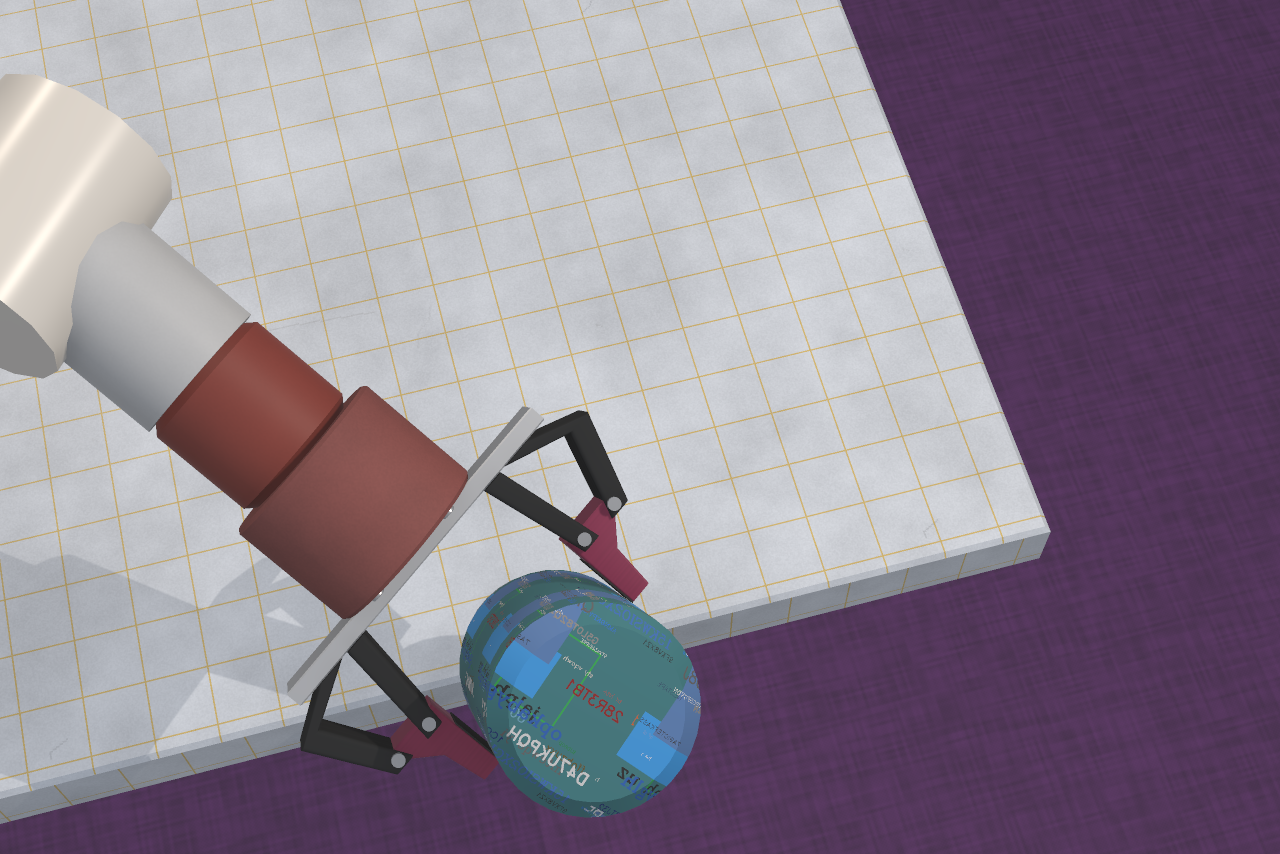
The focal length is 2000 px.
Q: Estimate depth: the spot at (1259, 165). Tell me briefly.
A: Approximately 168.6 cm.
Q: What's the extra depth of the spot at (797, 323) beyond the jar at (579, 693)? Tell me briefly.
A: Roughly 22.2 cm.
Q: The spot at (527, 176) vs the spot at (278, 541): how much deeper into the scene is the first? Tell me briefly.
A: Roughly 23.6 cm.
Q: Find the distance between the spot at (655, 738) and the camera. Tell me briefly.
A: It's 60.6 cm away.
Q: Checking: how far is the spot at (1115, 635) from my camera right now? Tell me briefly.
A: The spot at (1115, 635) sits about 149.5 cm away.
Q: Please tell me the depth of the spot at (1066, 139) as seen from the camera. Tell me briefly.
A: About 170.0 cm from the camera.
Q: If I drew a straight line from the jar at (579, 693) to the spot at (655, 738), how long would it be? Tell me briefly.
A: They're about 2.7 cm apart.
